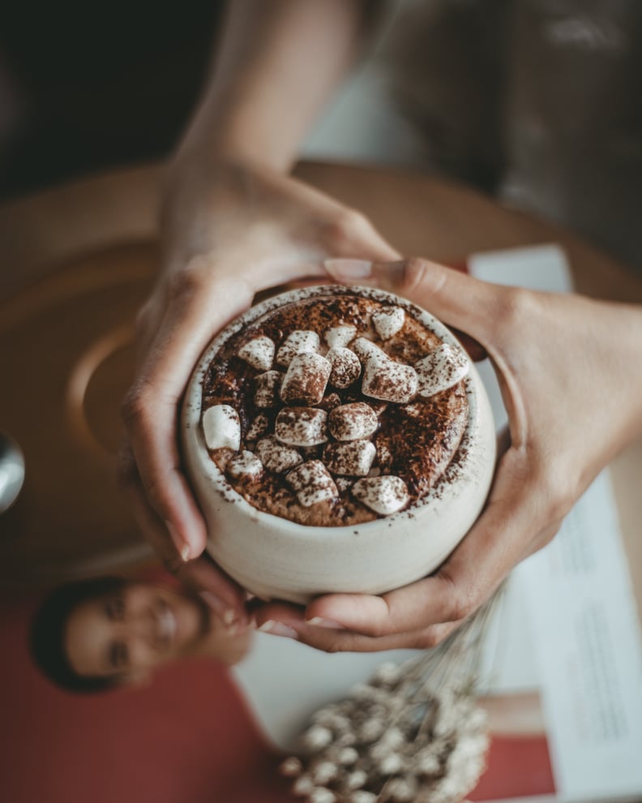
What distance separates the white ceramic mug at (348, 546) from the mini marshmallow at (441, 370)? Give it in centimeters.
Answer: roughly 6.6 cm
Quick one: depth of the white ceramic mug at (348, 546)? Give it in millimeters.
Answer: roughly 339 mm
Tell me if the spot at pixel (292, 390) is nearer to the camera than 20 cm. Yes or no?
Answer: no
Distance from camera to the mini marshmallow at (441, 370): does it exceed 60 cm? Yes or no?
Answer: no
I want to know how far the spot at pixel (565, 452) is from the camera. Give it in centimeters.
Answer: roughly 38.5 cm
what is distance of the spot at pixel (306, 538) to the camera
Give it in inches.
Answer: roughly 13.3 in
